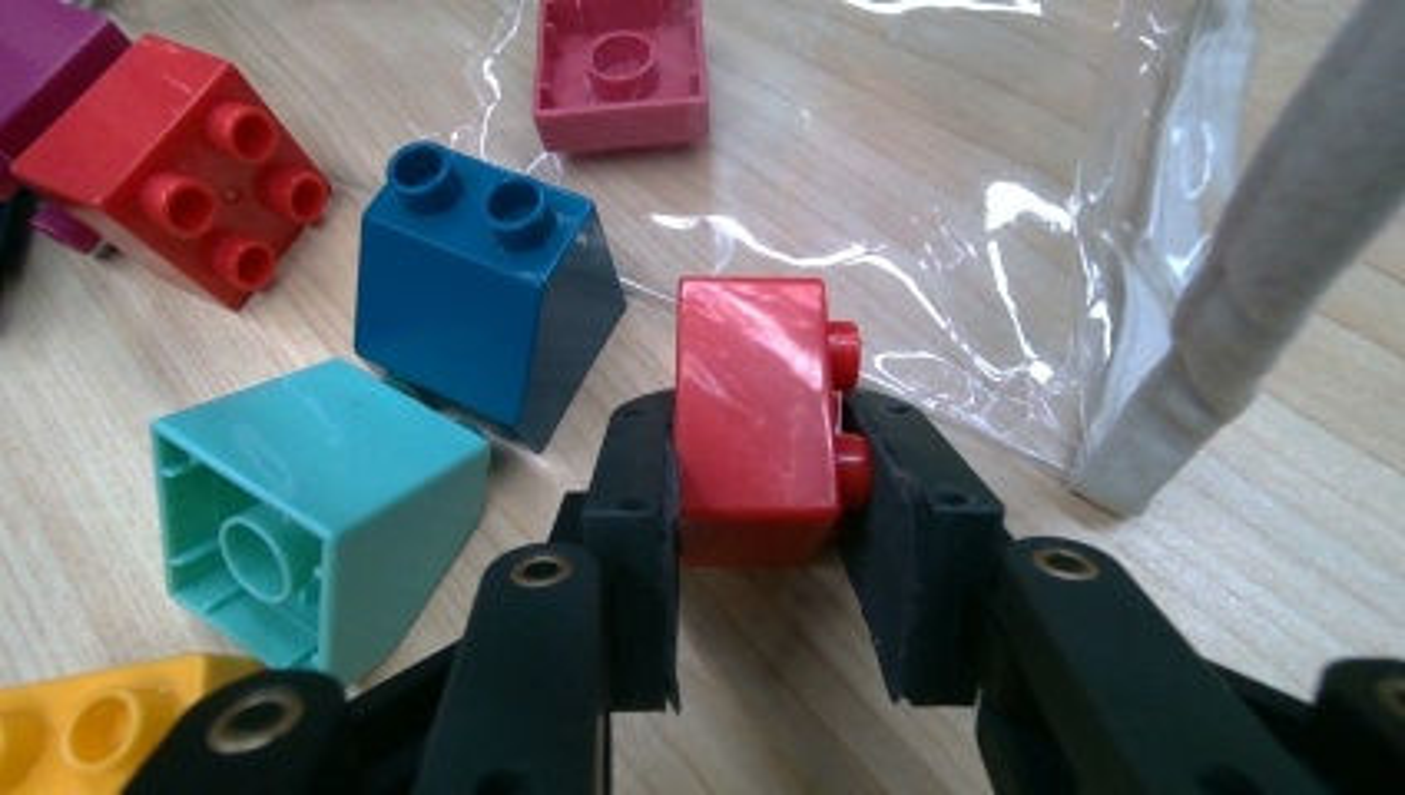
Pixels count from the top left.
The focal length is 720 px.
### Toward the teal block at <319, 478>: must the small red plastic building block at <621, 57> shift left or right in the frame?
left

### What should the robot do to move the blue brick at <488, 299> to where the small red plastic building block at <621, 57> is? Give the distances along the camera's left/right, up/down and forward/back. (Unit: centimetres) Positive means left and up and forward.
[-1.4, 5.2, 3.8]

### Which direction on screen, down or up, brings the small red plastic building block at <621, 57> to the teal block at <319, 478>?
down

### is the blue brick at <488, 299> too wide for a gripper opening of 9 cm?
Nope.

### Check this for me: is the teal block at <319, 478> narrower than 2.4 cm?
Nope.

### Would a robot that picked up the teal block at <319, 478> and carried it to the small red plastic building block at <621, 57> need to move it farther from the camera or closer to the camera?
farther

